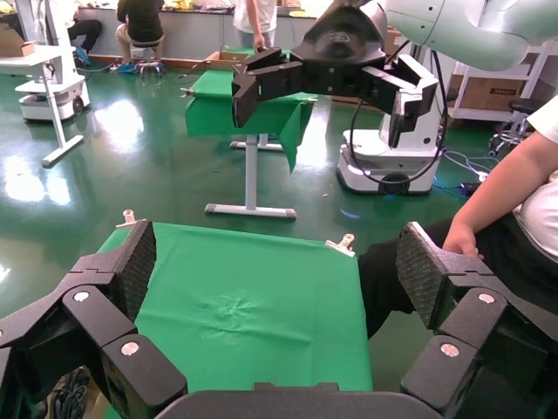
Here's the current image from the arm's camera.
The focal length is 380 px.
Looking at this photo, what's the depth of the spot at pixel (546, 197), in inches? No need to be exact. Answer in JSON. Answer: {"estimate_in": 29}
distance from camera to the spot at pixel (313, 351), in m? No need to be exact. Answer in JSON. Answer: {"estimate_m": 0.67}
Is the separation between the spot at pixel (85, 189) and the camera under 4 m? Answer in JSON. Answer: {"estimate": true}
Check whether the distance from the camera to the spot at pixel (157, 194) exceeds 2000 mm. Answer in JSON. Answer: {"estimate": true}
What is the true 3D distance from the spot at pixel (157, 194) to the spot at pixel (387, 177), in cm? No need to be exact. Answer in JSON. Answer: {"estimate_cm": 158}
